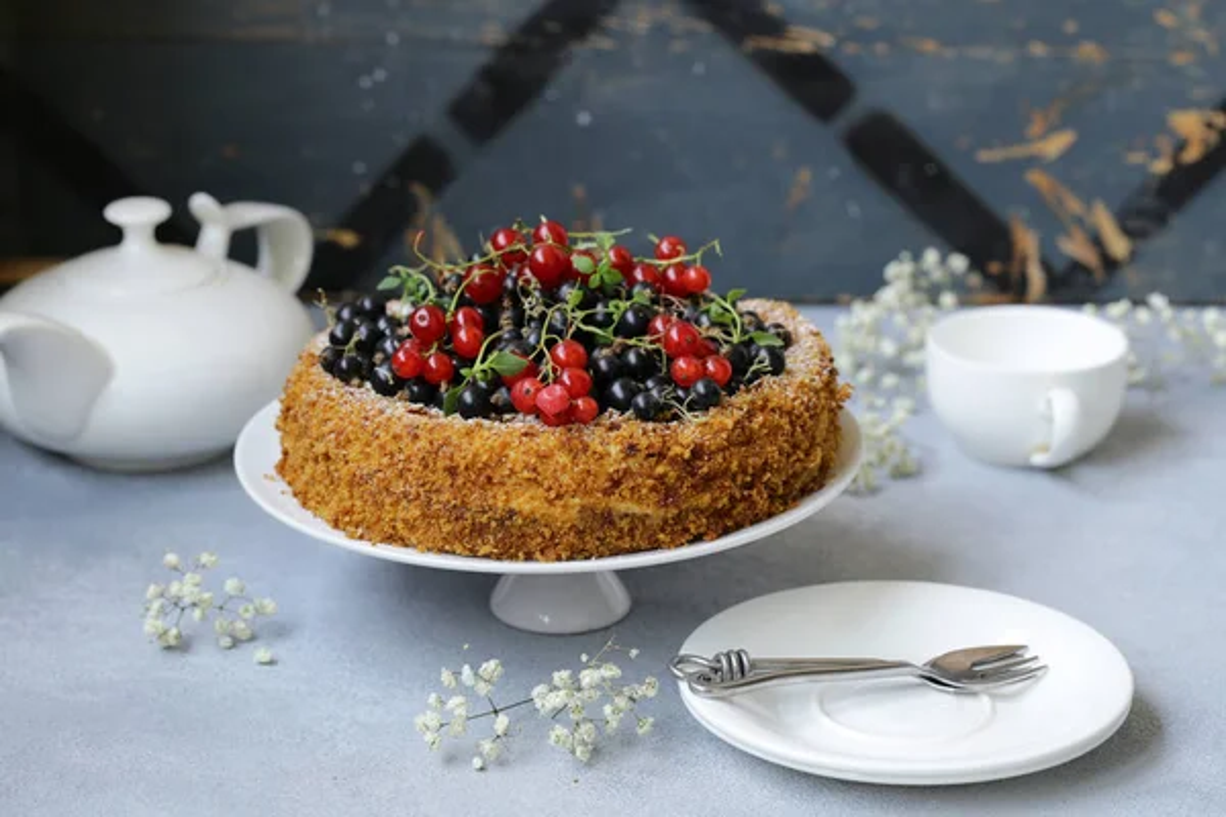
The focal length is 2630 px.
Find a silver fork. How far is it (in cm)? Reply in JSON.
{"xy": [791, 670], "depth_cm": 95.9}
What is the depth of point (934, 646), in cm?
100.5
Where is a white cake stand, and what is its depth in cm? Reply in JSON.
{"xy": [524, 581], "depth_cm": 105.7}
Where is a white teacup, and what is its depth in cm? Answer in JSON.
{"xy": [1026, 382], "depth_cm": 117.8}
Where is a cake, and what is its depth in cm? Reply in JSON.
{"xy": [558, 405], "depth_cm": 96.8}
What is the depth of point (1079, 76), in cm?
148.4
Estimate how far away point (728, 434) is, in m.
0.980
